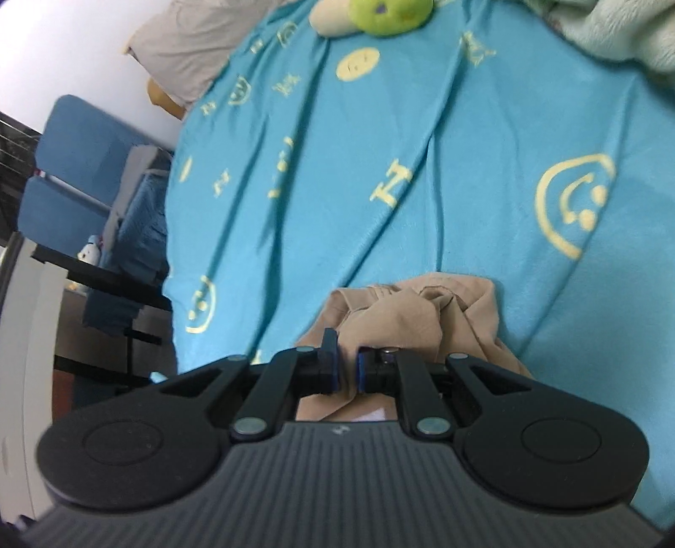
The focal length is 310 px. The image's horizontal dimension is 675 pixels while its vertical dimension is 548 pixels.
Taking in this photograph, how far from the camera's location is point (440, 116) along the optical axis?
0.23 m

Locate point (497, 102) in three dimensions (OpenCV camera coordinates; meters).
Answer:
(0.132, -0.135, 0.218)

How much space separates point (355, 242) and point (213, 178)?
35.0cm

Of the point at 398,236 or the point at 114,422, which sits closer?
the point at 114,422

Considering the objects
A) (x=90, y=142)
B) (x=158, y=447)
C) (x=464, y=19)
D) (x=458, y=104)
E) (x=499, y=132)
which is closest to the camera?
(x=158, y=447)

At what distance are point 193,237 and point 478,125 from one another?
41.9 centimetres

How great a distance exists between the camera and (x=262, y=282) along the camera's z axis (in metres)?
0.29

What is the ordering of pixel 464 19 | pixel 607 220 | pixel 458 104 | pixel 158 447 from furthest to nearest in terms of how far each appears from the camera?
pixel 464 19 > pixel 458 104 > pixel 607 220 > pixel 158 447

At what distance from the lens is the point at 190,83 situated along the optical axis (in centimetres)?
77.4

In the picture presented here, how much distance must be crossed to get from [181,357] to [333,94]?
393 mm

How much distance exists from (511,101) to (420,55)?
5.68 inches

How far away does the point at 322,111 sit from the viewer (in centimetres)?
34.6

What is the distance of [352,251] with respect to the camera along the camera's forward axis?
0.24 m

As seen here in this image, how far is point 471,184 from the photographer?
205 mm

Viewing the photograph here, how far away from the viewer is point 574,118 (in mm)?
175

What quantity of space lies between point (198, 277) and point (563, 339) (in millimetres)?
403

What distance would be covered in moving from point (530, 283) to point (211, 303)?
330 mm

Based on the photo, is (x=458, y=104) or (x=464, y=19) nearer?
(x=458, y=104)

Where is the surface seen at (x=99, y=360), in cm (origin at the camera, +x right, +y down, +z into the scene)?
(-125.9, 51.9, 120.1)

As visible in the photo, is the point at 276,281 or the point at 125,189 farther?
the point at 125,189

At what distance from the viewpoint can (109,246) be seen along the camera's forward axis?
0.85 m

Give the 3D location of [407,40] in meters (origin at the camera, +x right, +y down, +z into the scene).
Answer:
(0.085, -0.286, 0.326)

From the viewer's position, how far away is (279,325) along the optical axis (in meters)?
0.26
